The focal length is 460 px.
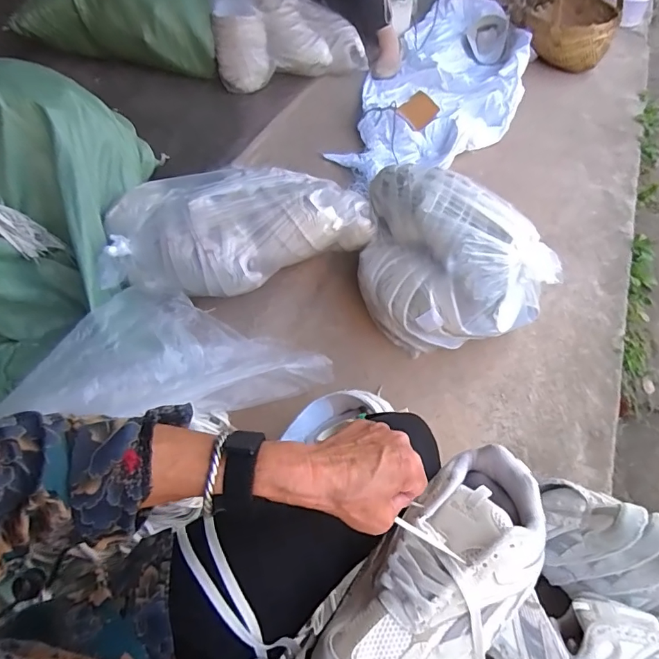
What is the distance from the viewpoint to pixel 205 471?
0.986 ft

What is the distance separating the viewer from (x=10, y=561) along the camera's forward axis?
0.290 meters

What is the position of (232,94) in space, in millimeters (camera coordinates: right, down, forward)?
(-335, -820, 1621)

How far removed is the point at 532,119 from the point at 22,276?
4.886 ft

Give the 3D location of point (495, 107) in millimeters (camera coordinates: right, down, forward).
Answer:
(532, -710, 1450)

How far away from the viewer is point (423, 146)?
132.3 cm

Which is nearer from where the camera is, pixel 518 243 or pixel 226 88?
pixel 518 243

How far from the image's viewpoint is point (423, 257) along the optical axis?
86.6 centimetres

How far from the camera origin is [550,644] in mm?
553

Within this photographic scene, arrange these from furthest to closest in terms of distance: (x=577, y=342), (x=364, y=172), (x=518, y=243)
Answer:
1. (x=364, y=172)
2. (x=577, y=342)
3. (x=518, y=243)

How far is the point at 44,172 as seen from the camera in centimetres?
92.8

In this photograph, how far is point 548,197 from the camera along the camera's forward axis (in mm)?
1269

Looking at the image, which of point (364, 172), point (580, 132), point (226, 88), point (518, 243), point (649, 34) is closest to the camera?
point (518, 243)

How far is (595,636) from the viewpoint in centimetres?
56.5

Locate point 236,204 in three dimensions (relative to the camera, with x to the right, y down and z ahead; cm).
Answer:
(-18.5, -25.0, 92.8)

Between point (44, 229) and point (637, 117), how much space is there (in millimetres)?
1820

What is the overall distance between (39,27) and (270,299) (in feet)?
6.013

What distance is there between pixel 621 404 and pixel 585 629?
0.475m

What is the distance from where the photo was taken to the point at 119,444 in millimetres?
294

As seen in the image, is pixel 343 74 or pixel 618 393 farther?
pixel 343 74

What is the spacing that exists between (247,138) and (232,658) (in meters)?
1.501

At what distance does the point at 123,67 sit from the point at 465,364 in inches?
66.35
